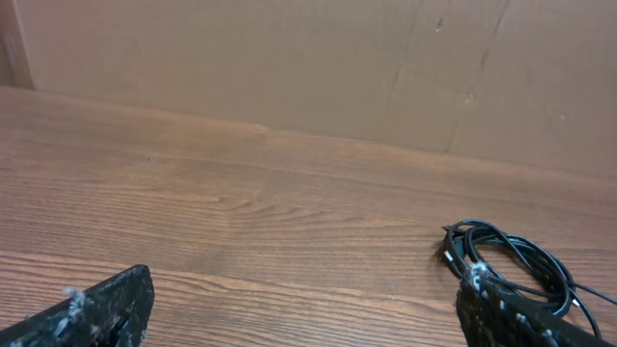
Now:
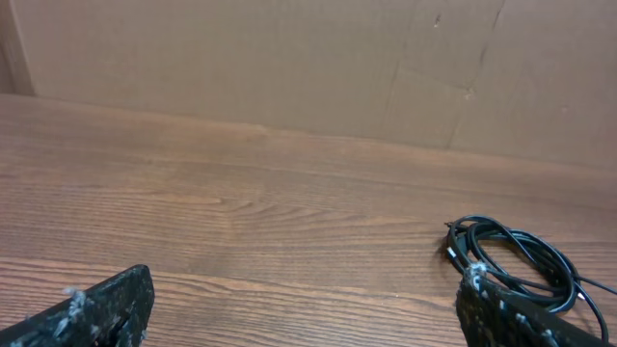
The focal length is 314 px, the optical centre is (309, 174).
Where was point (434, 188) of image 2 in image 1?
[432, 192]
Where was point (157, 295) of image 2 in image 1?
[155, 294]
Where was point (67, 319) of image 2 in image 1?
on the gripper
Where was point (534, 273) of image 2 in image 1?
[530, 278]
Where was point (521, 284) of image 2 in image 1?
[516, 289]
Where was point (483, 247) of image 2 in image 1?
[480, 251]
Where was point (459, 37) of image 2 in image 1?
[460, 42]
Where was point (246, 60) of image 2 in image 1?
[247, 59]
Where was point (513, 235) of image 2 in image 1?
[509, 240]
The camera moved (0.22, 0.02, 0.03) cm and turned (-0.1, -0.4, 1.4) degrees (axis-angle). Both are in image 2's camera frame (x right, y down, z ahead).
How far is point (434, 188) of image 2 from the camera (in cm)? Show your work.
Same point in image 1: (432, 192)
Lens distortion: small
Without the rotation = (432, 192) rotated by (0.1, 0.4, -1.4) degrees = (435, 188)
Shift in x = 435 - 434 = 1 px, too small to triangulate
Depth by eye ~ 48.8 cm
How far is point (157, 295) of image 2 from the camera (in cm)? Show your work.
Same point in image 1: (155, 294)
Lens distortion: small
Without the rotation = (155, 294) rotated by (0.1, 0.4, -1.4) degrees = (161, 297)
Shift in x = 161 - 157 = 4 px, too small to triangulate
Depth by eye ~ 27.1 cm
